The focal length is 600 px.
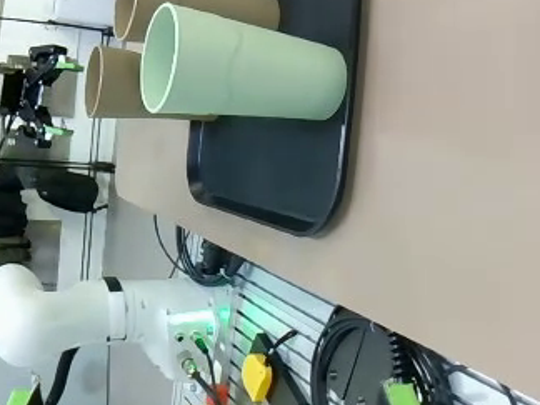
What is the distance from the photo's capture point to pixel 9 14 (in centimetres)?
393.5

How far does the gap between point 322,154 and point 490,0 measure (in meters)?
0.217

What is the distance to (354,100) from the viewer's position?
19.72 inches

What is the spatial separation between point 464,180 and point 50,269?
4.300 meters

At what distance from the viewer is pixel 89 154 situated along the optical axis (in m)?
4.326

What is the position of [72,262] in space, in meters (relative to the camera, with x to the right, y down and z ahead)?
(-1.477, 0.448, 4.354)

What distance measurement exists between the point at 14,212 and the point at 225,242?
11.607 ft

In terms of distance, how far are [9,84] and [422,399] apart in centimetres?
69.4

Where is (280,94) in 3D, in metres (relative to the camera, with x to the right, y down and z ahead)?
(0.010, -0.087, 0.485)

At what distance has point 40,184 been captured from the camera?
12.778 ft

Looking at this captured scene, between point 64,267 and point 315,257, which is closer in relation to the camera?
point 315,257

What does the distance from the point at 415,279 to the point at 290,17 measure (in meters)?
0.305

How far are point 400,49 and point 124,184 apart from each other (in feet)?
2.463

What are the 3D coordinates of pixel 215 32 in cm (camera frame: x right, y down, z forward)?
(-3.9, -12.7, 44.0)

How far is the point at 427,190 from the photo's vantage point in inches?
16.68

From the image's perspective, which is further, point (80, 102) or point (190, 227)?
point (80, 102)

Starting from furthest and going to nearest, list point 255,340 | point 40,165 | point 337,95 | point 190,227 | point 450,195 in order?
point 40,165 → point 255,340 → point 190,227 → point 337,95 → point 450,195

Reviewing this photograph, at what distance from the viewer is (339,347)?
721 mm

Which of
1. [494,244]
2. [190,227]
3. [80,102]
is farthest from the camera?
[80,102]

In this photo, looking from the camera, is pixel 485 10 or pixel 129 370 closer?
pixel 485 10

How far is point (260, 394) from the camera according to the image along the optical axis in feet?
2.750

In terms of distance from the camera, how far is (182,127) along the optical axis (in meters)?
0.848

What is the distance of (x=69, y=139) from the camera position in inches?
168.07
